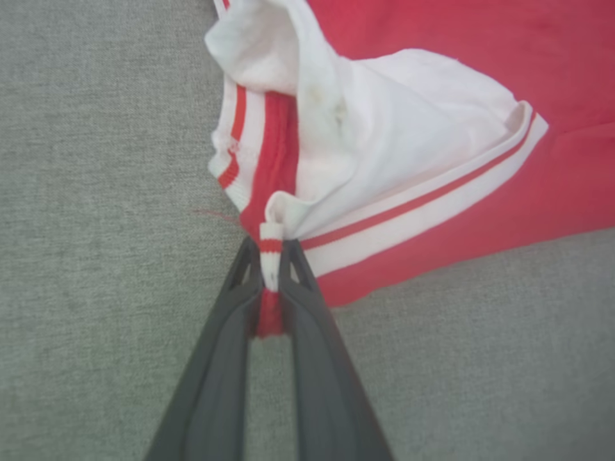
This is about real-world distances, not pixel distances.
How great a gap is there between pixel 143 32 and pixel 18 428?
0.175 m

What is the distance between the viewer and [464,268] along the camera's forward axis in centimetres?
15.1

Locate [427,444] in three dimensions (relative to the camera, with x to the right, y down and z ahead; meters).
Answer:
(0.051, 0.092, 0.139)

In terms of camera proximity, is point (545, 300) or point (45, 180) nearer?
point (45, 180)

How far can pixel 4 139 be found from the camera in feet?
0.390

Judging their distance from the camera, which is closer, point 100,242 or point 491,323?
point 100,242

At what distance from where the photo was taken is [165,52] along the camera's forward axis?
14.2 cm

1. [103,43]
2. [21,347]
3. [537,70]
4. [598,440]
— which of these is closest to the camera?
[21,347]

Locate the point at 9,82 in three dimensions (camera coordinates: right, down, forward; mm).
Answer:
(-133, -67, 125)

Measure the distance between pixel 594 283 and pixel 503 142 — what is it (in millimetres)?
89

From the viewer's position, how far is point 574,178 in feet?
0.558

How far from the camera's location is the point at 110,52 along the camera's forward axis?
13.7cm

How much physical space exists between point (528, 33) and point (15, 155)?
0.924 feet

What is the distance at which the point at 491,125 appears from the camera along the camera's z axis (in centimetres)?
14.9

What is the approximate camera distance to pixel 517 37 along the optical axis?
190mm

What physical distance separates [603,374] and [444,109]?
0.500 feet

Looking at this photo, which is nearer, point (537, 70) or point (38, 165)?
point (38, 165)

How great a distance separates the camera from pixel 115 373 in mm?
113

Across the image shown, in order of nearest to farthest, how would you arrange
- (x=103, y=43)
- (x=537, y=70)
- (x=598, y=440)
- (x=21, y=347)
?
(x=21, y=347)
(x=103, y=43)
(x=598, y=440)
(x=537, y=70)

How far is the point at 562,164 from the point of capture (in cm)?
17.1

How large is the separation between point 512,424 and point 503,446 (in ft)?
0.035

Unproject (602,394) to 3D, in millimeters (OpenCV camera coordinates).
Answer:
(145, 80, 159)
